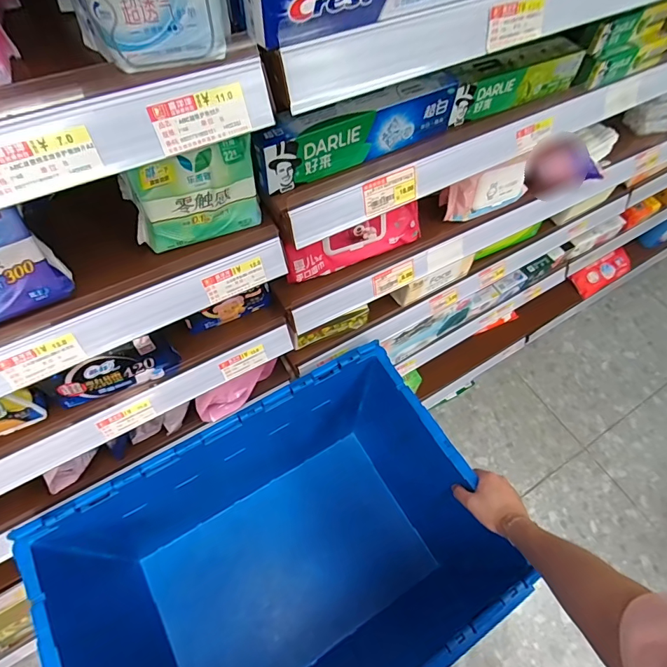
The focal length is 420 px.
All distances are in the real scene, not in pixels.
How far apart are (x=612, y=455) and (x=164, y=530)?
1.44m

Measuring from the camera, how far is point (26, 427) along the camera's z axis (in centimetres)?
49.9

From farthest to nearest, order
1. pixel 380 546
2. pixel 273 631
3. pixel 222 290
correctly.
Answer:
pixel 380 546 > pixel 273 631 > pixel 222 290

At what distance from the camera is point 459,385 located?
5.148 ft

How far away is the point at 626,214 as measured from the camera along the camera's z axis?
4.155 ft

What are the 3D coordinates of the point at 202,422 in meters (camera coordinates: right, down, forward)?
(-0.215, 0.147, 0.695)

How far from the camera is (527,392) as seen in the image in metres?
1.59

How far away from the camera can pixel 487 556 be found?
809 millimetres

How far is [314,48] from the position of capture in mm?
302

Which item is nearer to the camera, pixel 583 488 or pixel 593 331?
pixel 583 488

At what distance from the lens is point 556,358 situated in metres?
1.67

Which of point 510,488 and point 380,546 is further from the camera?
point 380,546

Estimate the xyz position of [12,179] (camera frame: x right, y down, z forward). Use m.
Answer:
(-0.189, -0.091, 0.249)

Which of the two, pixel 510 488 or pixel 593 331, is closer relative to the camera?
pixel 510 488

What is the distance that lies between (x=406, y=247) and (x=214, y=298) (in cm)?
32.5

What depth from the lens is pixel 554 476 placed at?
1424mm

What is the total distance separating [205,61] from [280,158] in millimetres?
128

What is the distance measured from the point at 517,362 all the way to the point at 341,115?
1453 millimetres

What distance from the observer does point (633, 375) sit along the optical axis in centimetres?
162.2

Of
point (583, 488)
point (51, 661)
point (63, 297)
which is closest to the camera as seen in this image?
point (63, 297)

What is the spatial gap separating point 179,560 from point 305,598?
10.29 inches

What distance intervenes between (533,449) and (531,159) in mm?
1103

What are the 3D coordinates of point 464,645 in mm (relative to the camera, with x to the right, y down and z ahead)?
(158, 375, 508)
